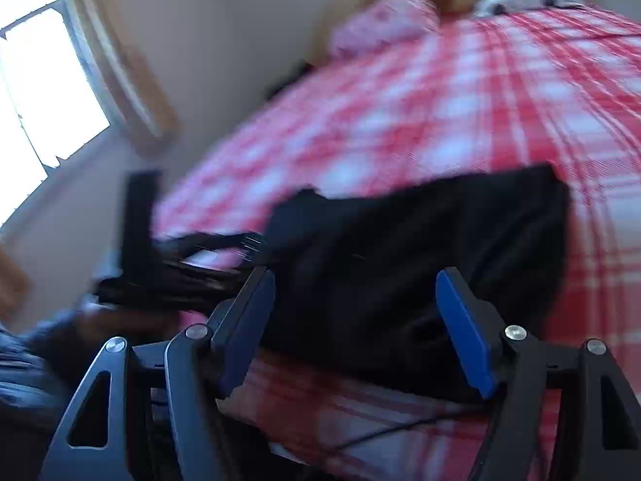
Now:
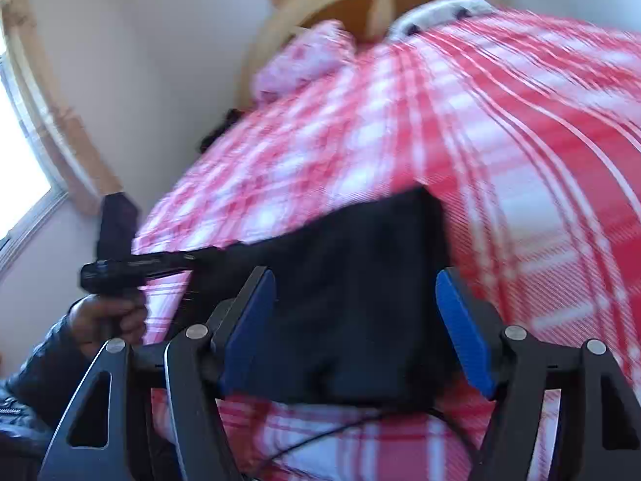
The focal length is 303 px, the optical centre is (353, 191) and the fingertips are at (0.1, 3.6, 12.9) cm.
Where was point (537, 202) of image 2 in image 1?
out of view
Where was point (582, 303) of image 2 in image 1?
out of view
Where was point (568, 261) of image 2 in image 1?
out of view
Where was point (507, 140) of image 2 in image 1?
[609, 139]
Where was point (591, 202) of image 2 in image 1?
out of view
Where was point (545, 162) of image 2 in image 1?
out of view
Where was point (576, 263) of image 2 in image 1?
out of view
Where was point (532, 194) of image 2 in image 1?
[637, 200]
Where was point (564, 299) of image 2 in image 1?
out of view
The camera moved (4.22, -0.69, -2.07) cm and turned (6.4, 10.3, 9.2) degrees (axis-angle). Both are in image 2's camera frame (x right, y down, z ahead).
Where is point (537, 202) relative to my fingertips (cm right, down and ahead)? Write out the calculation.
Same point in image 1: out of view, so can't triangulate
Estimated depth ≈ 19.7 cm
Right of the camera ≈ 13.8 cm
Down from the camera ≈ 0.8 cm
Offset = (right, down, depth) - fingertips = (13.8, 0.8, 19.7) - (0.1, 3.6, 12.9) = (13.7, -2.8, 6.8) cm
Between the fingers? no
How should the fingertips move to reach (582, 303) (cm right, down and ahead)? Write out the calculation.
Same point in image 1: out of view, so can't triangulate
Estimated depth ≈ 13.4 cm
Right of the camera ≈ 13.8 cm
Down from the camera ≈ 6.7 cm
Offset = (right, down, depth) - fingertips = (13.8, 6.7, 13.4) - (0.1, 3.6, 12.9) = (13.7, 3.1, 0.5) cm
Between the fingers? no
